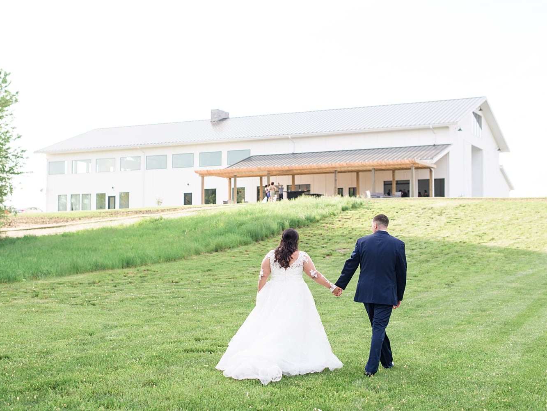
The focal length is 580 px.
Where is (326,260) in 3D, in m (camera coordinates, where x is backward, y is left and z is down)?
(-18.25, -1.66, 1.73)

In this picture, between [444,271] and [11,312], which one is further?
[444,271]

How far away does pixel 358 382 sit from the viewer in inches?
236

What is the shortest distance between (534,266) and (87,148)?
135ft

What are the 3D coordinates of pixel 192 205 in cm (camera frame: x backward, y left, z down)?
(-4045, 568, -2)

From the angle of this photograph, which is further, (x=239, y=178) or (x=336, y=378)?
(x=239, y=178)

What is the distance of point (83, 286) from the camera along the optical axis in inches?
552

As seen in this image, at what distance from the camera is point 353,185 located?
1658 inches

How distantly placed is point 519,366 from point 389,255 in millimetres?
2086

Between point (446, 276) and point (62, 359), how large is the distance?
11047 millimetres

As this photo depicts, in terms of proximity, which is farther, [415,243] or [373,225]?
[415,243]

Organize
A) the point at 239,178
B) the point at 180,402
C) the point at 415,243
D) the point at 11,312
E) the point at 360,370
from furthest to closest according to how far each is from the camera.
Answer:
the point at 239,178
the point at 415,243
the point at 11,312
the point at 360,370
the point at 180,402

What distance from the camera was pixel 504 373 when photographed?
6.46 meters

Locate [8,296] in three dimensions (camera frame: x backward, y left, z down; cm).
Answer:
(-1257, 579, 200)

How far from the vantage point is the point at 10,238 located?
959 inches

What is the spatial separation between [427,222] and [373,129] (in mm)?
16406

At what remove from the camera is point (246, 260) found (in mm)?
18509

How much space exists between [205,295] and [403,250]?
272 inches

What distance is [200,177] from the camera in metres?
45.9

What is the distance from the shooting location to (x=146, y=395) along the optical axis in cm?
549

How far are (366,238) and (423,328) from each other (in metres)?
3.26

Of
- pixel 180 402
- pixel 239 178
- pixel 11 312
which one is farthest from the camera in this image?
pixel 239 178

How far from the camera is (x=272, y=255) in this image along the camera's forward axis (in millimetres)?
6692
